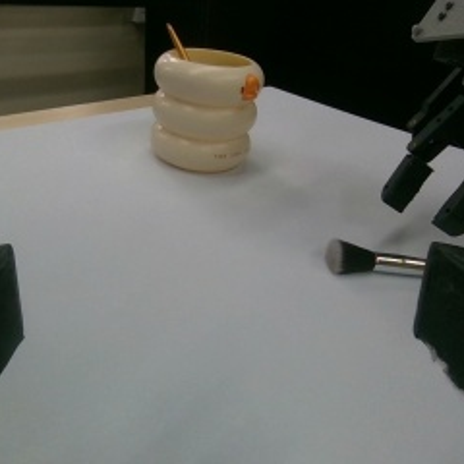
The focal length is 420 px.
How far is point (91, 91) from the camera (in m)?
1.757
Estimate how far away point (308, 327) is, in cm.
24.2
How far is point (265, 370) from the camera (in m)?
0.213
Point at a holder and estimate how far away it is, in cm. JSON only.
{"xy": [205, 109], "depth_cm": 36.8}
